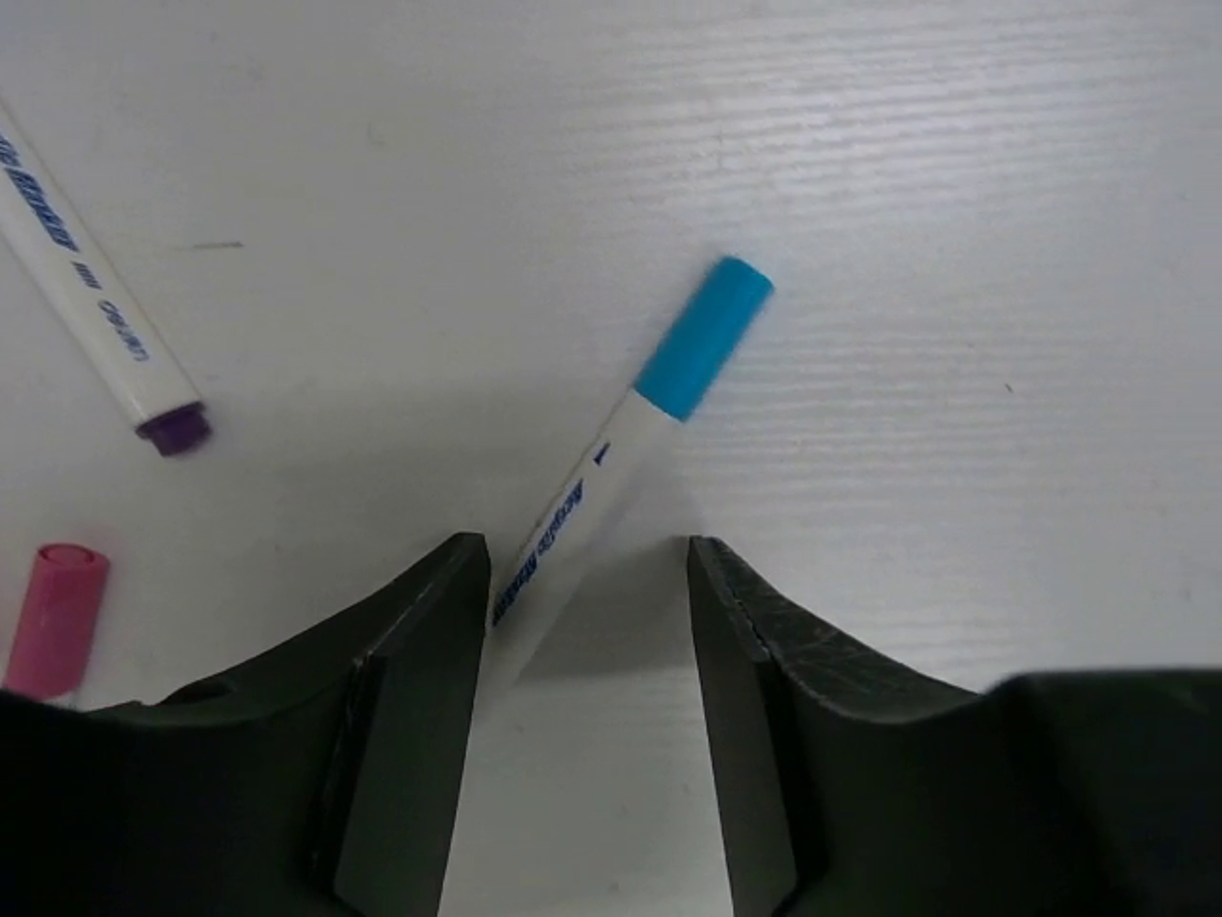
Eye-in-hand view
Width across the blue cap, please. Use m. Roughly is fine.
A grasp on the blue cap requires a jaw opening of about 0.01 m.
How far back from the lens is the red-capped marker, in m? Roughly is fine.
The red-capped marker lies at roughly 0.15 m from the camera.
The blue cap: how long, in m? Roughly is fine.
At full length, the blue cap measures close to 0.03 m.
